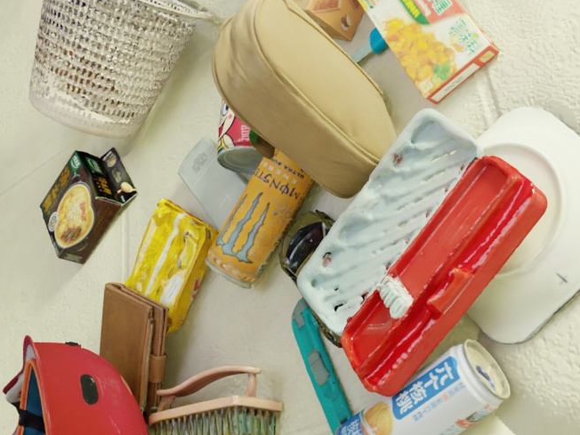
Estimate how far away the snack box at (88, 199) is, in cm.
108.3
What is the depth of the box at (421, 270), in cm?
65.7
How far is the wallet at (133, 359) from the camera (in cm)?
87.8
